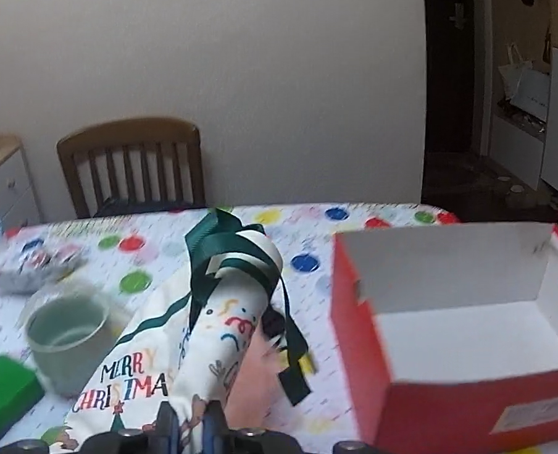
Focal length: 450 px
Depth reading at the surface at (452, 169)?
approximately 292.1 centimeters
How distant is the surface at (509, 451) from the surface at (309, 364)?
approximately 21.7 centimeters
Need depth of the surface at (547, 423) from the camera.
approximately 32.0 centimeters
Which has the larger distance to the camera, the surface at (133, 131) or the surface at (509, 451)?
the surface at (133, 131)
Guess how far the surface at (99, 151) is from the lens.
approximately 132.6 centimeters
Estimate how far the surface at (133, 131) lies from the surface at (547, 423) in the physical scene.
approximately 124.6 centimeters
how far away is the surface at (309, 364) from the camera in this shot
approximately 44.4 centimeters
